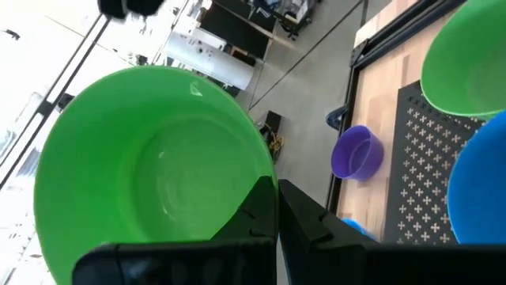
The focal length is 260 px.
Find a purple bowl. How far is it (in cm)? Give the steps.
Location: (357, 153)
Edges: (347, 178), (368, 131)
Size in the image = √((368 − 347)² + (178 − 131)²) = 51 px
True size ≈ 11.0 cm
Depth = focal length × true size / size in the image = 260 × 11.0 / 51 = 56.1 cm
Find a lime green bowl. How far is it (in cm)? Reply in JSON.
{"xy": [155, 157], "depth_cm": 15.5}
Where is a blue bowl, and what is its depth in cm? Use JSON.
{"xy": [477, 186], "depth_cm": 16.2}
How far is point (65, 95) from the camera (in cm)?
262.8
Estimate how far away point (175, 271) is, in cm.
3.6
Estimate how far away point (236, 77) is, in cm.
593.5
